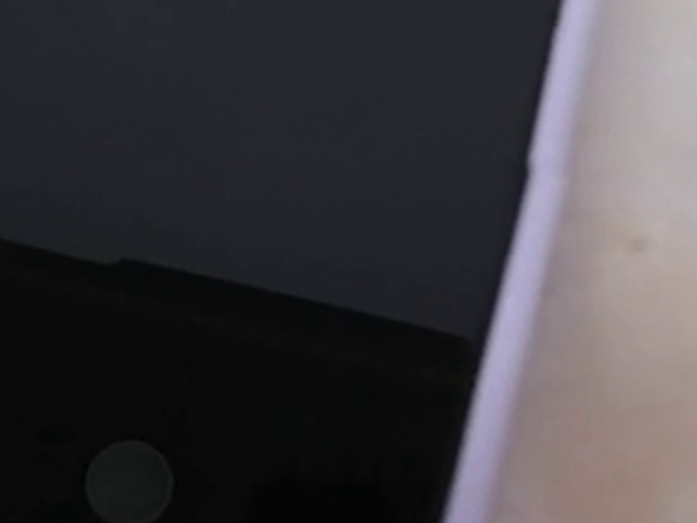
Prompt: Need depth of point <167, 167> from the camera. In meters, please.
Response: 0.110

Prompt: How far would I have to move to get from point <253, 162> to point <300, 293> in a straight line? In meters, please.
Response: 0.013

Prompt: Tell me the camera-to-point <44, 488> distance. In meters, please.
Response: 0.102

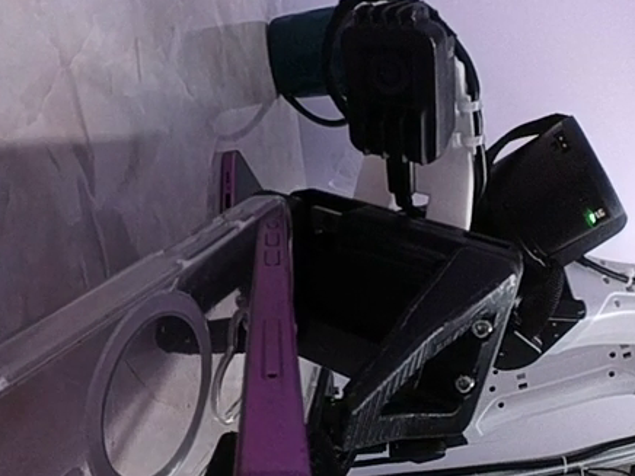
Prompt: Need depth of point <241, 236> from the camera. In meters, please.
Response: 0.152

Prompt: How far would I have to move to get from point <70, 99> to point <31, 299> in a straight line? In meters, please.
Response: 0.059

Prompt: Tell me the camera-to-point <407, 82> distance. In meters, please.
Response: 0.161

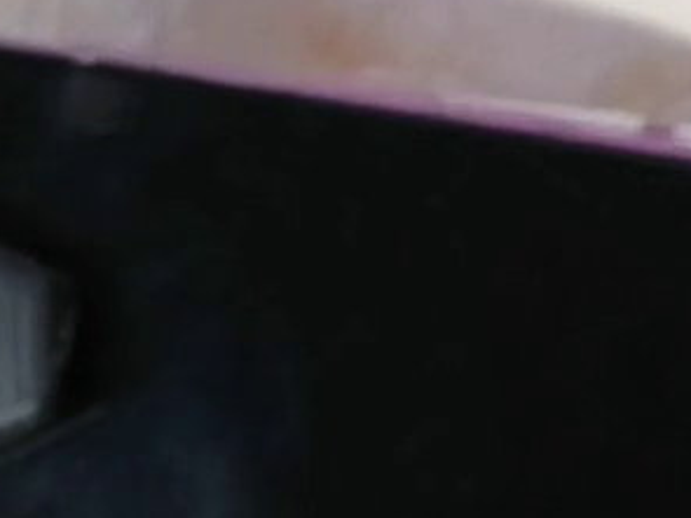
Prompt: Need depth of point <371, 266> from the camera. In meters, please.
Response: 0.112

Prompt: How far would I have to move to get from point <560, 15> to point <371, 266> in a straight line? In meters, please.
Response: 0.043

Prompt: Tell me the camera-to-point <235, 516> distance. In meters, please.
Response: 0.117

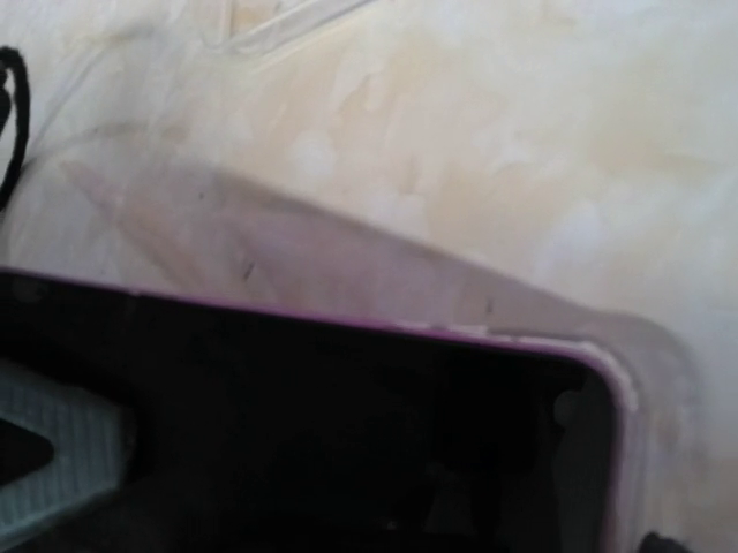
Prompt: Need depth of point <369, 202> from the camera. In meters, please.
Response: 0.147

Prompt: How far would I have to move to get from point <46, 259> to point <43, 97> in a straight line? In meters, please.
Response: 0.103

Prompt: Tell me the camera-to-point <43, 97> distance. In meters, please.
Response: 0.283

